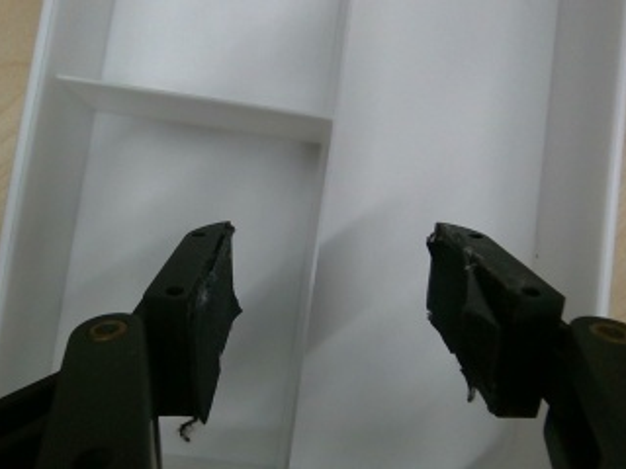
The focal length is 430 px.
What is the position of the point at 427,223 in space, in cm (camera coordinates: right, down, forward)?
(3.9, -0.4, 14.6)

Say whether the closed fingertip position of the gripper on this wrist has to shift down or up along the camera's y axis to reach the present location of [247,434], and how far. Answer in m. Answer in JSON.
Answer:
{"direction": "down", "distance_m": 0.059}

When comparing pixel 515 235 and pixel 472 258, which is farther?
pixel 515 235

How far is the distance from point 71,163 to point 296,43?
8.3cm

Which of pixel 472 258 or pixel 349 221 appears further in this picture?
pixel 349 221

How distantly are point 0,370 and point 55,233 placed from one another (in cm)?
4.0

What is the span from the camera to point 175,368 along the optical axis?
0.07m

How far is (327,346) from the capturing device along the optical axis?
142 millimetres

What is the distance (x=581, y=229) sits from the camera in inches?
5.08

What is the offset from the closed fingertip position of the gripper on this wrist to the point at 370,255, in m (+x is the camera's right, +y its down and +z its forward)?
(0.014, -0.001, 0.030)

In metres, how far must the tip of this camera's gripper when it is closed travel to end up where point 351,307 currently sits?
0.03

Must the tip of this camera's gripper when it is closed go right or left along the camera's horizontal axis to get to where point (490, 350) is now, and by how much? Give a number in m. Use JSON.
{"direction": "right", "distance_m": 0.026}

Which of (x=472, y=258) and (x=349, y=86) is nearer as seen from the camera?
(x=472, y=258)

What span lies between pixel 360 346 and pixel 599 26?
0.13 meters

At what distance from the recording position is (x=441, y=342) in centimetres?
14.5

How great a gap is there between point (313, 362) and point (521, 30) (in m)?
0.14

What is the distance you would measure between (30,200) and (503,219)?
14.7cm

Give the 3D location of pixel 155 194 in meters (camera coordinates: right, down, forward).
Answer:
(-0.052, -0.013, 0.138)

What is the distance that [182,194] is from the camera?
13.9cm

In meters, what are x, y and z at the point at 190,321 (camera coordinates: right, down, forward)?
(-0.021, 0.015, 0.071)

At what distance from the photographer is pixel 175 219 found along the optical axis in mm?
139

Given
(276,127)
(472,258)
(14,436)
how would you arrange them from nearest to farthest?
(14,436) < (472,258) < (276,127)

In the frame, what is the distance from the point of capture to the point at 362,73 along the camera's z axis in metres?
0.15

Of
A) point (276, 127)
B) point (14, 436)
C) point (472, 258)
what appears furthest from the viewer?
point (276, 127)

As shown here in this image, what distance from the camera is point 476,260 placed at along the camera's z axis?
0.274 ft

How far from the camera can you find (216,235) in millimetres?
92
